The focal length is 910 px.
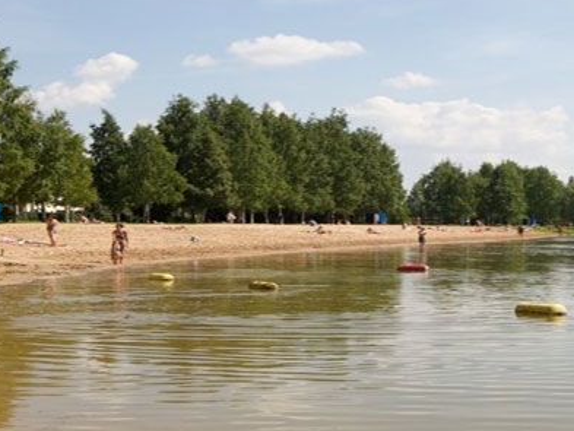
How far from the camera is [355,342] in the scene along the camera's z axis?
1974cm

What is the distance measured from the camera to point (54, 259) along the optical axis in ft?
172

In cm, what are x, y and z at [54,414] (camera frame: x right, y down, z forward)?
(-306, 263, 1242)

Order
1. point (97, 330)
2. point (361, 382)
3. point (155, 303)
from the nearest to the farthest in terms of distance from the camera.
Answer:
point (361, 382) < point (97, 330) < point (155, 303)

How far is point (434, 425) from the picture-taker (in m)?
11.5

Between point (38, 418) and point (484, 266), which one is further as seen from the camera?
point (484, 266)

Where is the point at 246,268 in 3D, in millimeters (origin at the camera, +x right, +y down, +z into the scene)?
(-2303, 3014, 52710)

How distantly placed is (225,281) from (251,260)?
22.2m

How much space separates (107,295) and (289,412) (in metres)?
20.6

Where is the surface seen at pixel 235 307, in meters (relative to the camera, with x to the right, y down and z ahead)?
(-1.53, 2.79, 27.92)

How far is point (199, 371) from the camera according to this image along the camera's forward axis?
52.1 ft

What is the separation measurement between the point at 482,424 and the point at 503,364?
212 inches

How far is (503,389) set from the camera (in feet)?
46.1

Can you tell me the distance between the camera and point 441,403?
1296cm

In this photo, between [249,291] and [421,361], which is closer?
[421,361]

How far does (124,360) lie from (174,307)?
10.6 m

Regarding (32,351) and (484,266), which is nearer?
(32,351)

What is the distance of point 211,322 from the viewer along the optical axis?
23.8 metres

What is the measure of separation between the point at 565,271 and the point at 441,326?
103 feet

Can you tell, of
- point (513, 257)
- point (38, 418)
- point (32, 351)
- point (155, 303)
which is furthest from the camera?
point (513, 257)

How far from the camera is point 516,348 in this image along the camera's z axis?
1888 cm

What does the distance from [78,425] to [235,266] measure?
4268 cm

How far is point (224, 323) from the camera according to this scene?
23.5 meters
